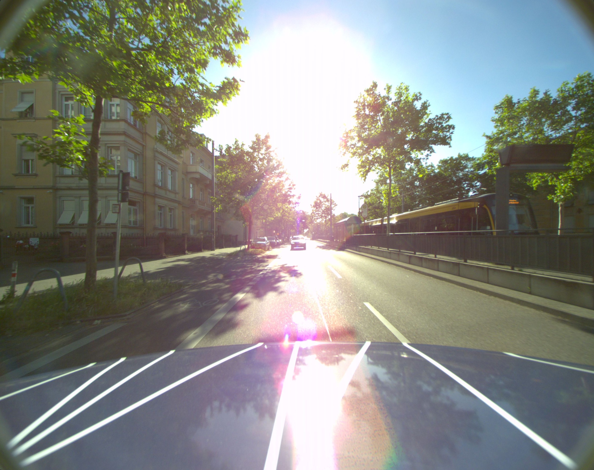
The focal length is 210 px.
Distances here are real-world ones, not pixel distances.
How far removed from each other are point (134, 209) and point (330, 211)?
32.0 metres

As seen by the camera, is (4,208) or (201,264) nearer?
(201,264)

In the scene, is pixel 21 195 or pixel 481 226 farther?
pixel 21 195

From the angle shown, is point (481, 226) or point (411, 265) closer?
point (411, 265)

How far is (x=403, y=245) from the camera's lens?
10.3 meters

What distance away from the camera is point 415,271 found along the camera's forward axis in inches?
345

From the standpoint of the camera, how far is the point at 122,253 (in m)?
14.4

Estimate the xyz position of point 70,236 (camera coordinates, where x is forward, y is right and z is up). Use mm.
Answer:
(12943, -14144, 79)

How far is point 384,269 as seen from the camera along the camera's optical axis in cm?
1004

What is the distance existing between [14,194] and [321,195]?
3954 centimetres

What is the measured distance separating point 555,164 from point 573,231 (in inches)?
1672

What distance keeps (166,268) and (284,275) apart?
22.5ft

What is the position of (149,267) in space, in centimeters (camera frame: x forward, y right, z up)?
(1159, -823, -169)

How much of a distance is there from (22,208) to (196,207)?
12967mm

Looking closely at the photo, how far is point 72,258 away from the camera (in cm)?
1405

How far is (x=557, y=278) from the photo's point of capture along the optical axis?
4.13m

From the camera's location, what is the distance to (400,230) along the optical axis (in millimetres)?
22972

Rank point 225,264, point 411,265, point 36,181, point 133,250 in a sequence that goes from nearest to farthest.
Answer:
point 411,265
point 225,264
point 133,250
point 36,181

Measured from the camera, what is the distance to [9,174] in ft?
51.2

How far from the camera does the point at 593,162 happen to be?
1356 centimetres

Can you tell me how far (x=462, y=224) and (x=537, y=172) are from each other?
22.7 feet

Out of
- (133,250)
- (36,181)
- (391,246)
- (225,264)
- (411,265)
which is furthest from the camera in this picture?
(36,181)

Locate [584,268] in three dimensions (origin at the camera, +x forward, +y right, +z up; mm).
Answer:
(3714, 5101, -555)
